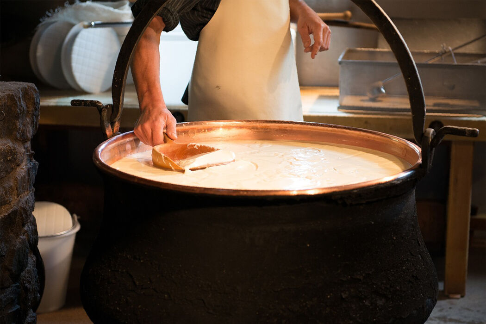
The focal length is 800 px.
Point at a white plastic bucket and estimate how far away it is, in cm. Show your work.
Position in the image: (55, 251)
Edge pixels: (55, 203), (55, 309)
Size in pixels = 309 − 203 = 106 px
Real size ≈ 41.4 cm
Distance = focal length × real size / size in pixels = 800 × 41.4 / 106 = 312.5 cm
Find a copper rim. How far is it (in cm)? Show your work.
Position in the image: (263, 133)
Edge pixels: (95, 152), (418, 149)
Size in pixels = √((418 − 95)² + (152 − 149)²) = 323 px
Real size ≈ 90.5 cm
Distance = focal length × real size / size in pixels = 800 × 90.5 / 323 = 224.1 cm
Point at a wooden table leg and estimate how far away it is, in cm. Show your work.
Position in the image: (458, 218)
Edge pixels: (454, 296), (463, 142)
Size in pixels = √((463 − 454)² + (296 − 142)²) = 154 px
Real size ≈ 63.9 cm
Distance = focal length × real size / size in pixels = 800 × 63.9 / 154 = 331.9 cm
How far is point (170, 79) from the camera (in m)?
3.669
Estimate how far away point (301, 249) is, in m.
1.727
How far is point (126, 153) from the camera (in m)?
2.167
